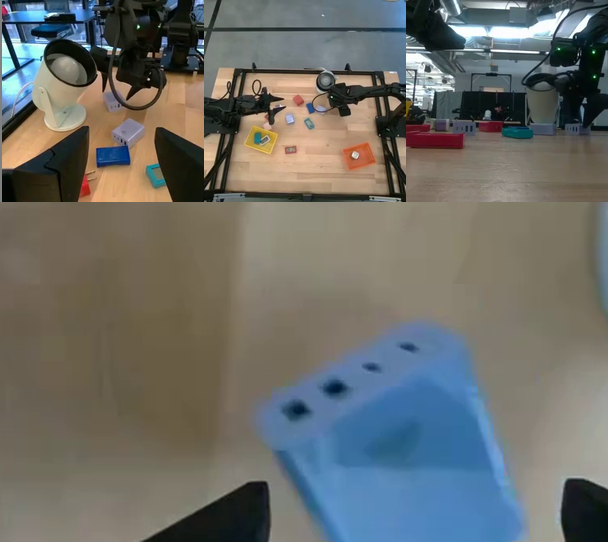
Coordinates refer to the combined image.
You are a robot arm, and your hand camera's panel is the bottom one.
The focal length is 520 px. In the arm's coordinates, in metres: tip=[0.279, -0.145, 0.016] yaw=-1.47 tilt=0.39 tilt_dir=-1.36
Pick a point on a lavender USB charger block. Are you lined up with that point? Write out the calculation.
Lavender USB charger block: pixel (396, 470)
Spot straight below the gripper: (412, 494)
Error right in the picture ≈ -0.003 m
Error up in the picture ≈ 0.005 m
Picture right, in the arm's axes = (cos(yaw), sin(yaw)) = (cos(-1.47), sin(-1.47)) = (0.101, -0.995)
Picture up, in the arm's axes = (-sin(yaw), cos(yaw)) = (0.995, 0.101)
Move = error right * picture right + error up * picture up = -0.003 * (0.101, -0.995) + 0.005 * (0.995, 0.101) = (0.005, 0.003) m
Goal = tip + move = (0.279, -0.145) + (0.005, 0.003) = (0.284, -0.142) m
Distance to move = sqrt(0.005^2 + 0.003^2) = 0.006 m
Lined up (within 0.02 m)? 0.006 < 0.02, so yes
